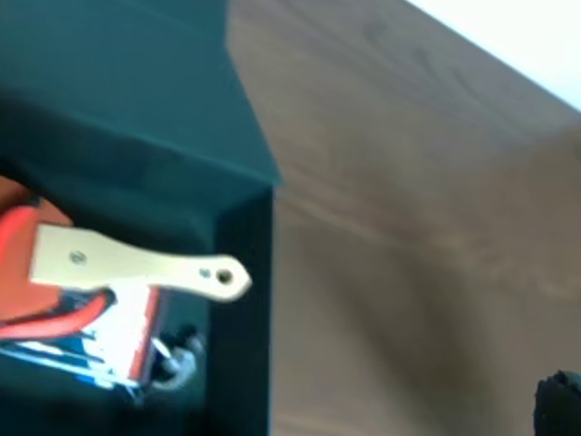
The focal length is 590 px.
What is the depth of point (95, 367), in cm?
34.5
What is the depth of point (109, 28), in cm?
43.0
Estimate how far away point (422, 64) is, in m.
0.730
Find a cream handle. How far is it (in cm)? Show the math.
Pixel: (84, 262)
Opposite edges: (33, 252), (248, 283)
Apparent size = sqrt((248 - 33)^2 + (283 - 252)^2) = 217 px
Physical size ≈ 12.7 cm
Depth = focal length * physical size / apparent size = 590 * 12.7 / 217 = 34.5 cm
